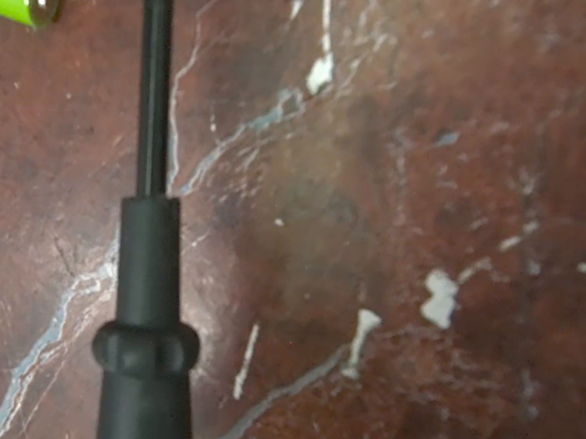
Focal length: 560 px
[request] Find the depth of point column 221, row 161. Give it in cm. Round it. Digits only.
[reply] 11
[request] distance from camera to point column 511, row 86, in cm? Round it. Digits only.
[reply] 10
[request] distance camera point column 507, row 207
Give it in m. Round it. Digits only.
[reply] 0.10
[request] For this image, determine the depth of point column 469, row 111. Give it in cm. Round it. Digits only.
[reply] 10
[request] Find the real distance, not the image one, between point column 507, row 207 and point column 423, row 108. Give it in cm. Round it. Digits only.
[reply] 2
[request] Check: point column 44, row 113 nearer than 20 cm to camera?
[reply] Yes
